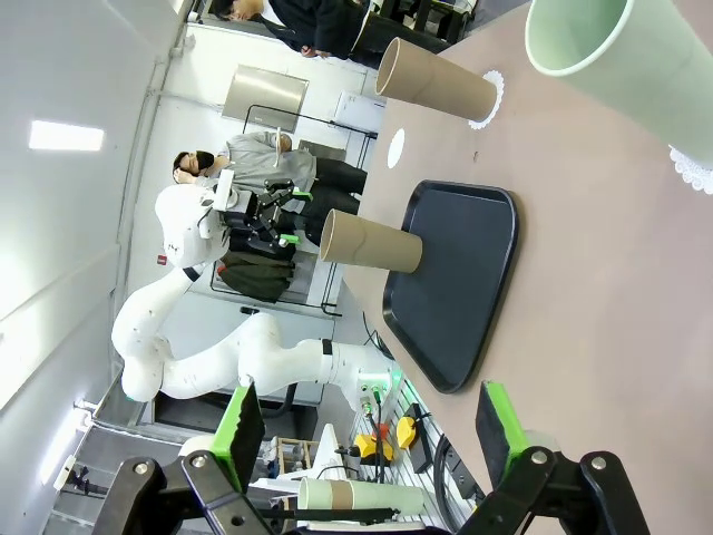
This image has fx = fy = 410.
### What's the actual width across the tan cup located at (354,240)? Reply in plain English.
The tan cup located at (354,240) has a width of 6.9 cm.

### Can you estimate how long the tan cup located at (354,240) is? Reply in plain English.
The longest visible dimension of the tan cup located at (354,240) is 16.9 cm.

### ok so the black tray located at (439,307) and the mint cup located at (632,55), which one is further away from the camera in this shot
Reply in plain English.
Of the black tray located at (439,307) and the mint cup located at (632,55), the one sitting further away is the black tray.

